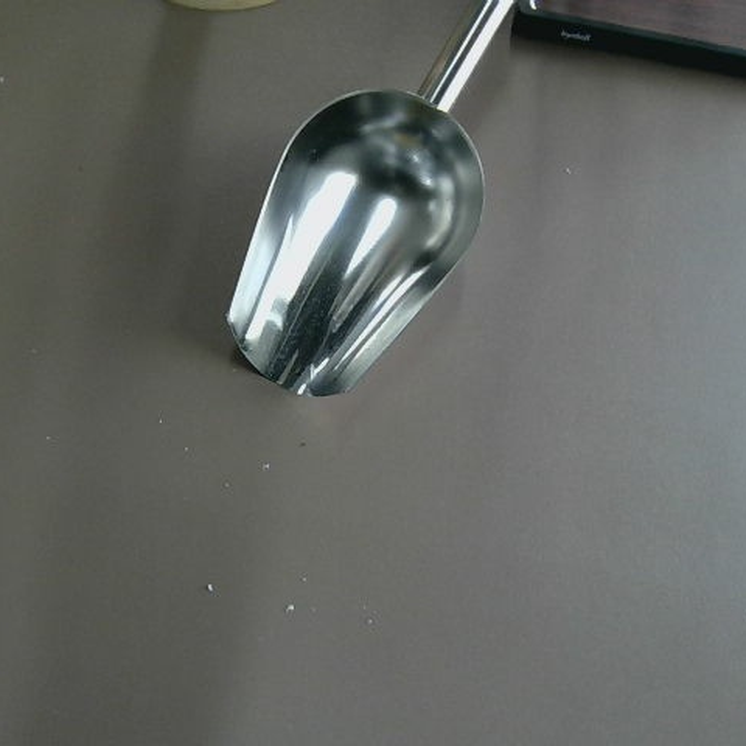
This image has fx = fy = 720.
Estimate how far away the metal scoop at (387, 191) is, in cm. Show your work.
Physical size ≈ 9.7 cm
Endpoints: (283, 152), (478, 225)
Apparent size = √((478 − 283)² + (225 − 152)²) = 208 px
Distance = focal length × physical size / apparent size = 720 × 9.7 / 208 = 33.6 cm
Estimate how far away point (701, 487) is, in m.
0.359
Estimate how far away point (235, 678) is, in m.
0.338
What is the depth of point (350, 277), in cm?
34.4
